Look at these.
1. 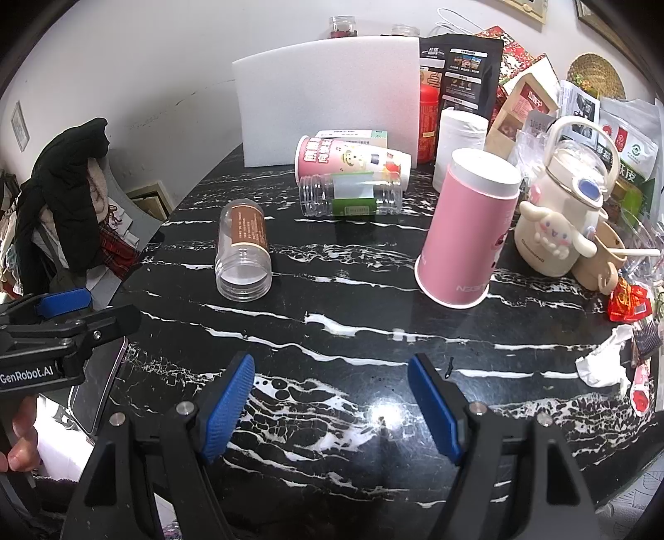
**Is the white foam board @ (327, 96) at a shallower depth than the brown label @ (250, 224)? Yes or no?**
no

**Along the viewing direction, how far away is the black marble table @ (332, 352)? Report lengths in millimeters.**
226 mm

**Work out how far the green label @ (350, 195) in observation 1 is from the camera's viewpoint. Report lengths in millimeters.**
301 mm

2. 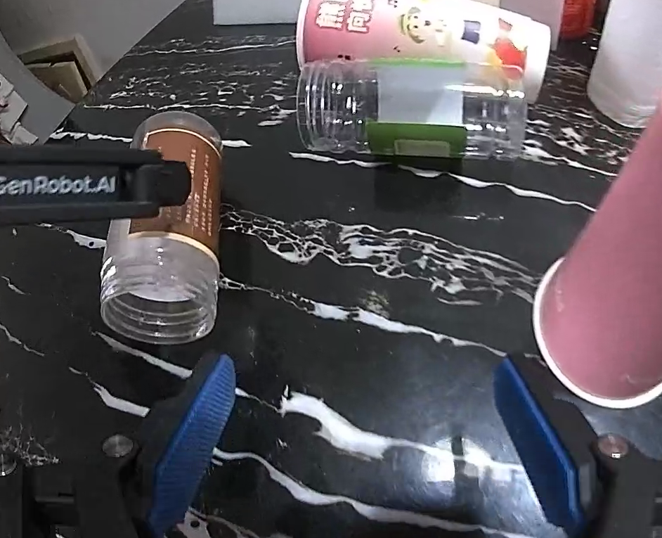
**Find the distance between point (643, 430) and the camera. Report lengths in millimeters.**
154 mm

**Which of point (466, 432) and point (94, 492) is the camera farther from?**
point (466, 432)

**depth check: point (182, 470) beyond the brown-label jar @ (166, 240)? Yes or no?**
no

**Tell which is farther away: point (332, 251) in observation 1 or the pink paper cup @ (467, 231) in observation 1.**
point (332, 251) in observation 1

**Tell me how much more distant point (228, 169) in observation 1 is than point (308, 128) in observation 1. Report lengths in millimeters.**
102 mm

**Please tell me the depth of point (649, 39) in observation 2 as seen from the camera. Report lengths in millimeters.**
196 mm

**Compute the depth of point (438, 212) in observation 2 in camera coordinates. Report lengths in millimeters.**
237 mm

